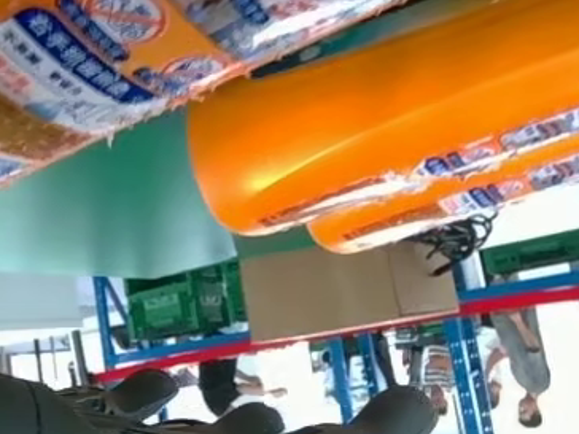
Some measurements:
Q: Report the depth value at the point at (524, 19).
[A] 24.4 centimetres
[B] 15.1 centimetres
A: [A]
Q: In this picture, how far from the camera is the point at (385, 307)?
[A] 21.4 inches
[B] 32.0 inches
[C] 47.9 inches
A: [B]
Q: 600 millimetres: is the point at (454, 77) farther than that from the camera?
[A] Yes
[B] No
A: [B]
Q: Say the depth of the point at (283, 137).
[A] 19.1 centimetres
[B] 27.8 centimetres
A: [B]
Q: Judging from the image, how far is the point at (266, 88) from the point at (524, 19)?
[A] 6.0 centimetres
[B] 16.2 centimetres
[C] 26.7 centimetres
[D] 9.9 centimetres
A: [D]
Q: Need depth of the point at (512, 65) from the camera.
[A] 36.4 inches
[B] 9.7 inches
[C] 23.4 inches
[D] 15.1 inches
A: [B]
